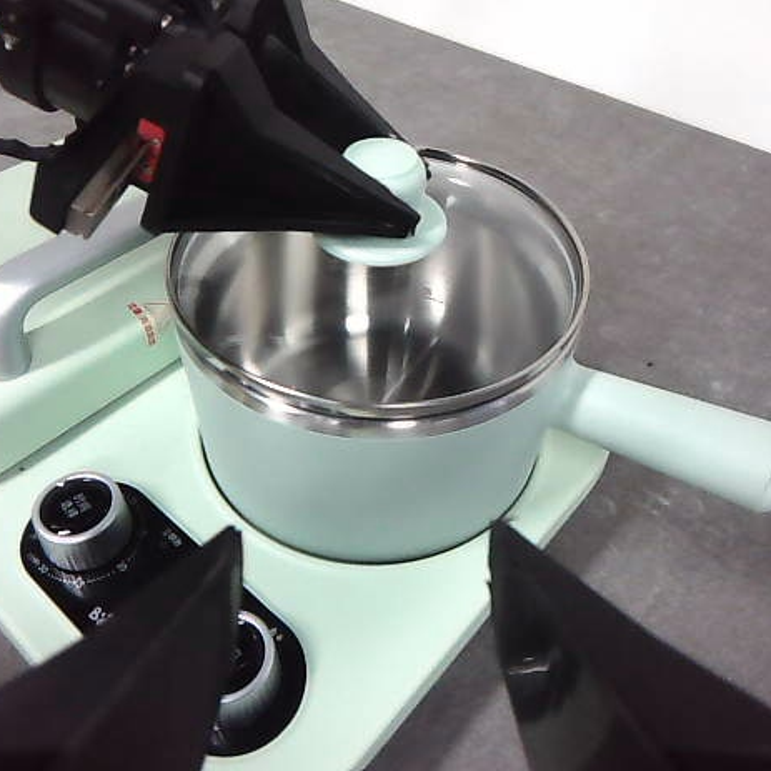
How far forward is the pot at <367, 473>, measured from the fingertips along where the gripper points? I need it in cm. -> 11.6 cm.
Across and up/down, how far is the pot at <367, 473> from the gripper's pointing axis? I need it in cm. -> 0.1 cm to the right, 5.1 cm down.
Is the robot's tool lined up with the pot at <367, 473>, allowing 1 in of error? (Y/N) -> N
